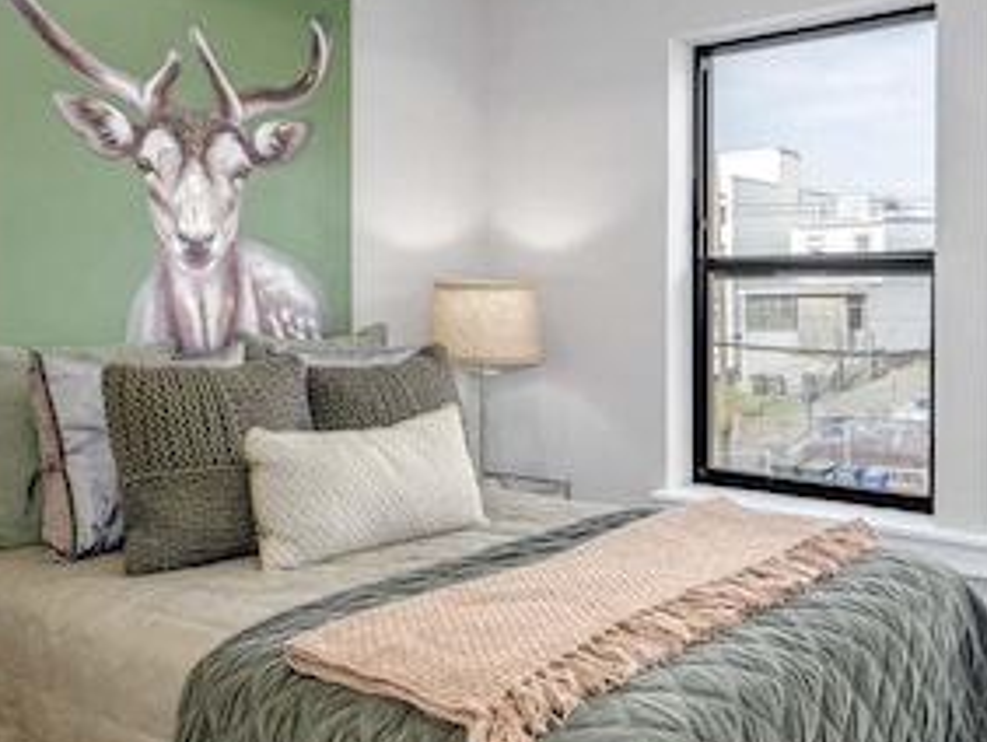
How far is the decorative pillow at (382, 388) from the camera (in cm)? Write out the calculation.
Opposite edges: (307, 402), (455, 377)
Real size ≈ 36.6 cm
Size in pixels = √((455 − 307)² + (402 − 377)²) = 150 px
Focal length ≈ 1090 px
Depth = focal length × real size / size in pixels = 1090 × 36.6 / 150 = 266.0 cm
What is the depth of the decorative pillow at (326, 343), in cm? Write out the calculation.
Opposite edges: (244, 351), (387, 340)
Real size ≈ 38.7 cm
Size in pixels = √((387 − 244)² + (351 − 340)²) = 143 px
Depth = focal length × real size / size in pixels = 1090 × 38.7 / 143 = 295.0 cm
